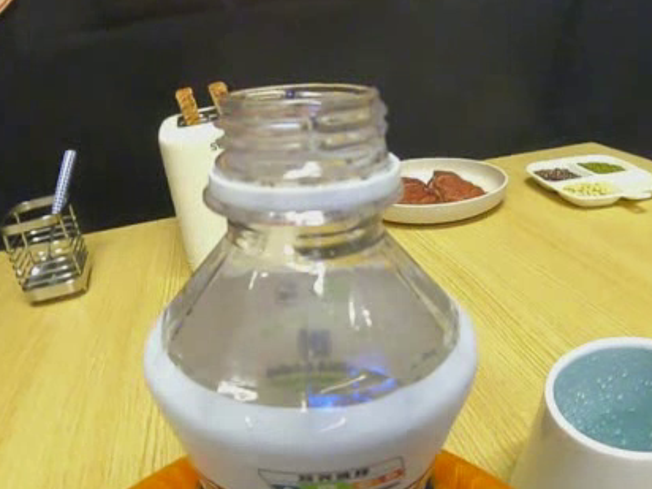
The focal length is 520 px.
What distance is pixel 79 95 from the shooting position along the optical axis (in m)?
0.62

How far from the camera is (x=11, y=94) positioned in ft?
1.96

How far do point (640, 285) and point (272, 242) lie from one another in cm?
37.5

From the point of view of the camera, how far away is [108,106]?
2.087 ft

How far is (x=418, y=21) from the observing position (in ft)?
2.25

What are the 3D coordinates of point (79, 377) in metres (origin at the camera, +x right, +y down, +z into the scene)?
(-0.170, 0.107, 0.321)

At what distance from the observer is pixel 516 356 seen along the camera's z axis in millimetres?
304

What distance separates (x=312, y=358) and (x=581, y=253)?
410 mm

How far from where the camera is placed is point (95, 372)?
0.33 meters

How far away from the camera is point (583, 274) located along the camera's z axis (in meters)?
0.39

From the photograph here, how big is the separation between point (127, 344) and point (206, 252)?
0.12 metres

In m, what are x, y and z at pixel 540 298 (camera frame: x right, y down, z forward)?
(0.161, 0.047, 0.365)

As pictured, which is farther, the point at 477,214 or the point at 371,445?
the point at 477,214

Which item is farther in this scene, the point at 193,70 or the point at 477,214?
the point at 193,70

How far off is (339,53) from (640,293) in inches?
21.00

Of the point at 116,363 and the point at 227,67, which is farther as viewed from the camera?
the point at 227,67

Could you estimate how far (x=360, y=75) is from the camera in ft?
2.29

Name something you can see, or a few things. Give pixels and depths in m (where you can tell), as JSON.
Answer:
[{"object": "wire holder", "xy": [43, 250]}, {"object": "small divided dish", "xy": [594, 182], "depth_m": 0.552}, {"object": "white container", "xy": [190, 182], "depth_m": 0.411}]
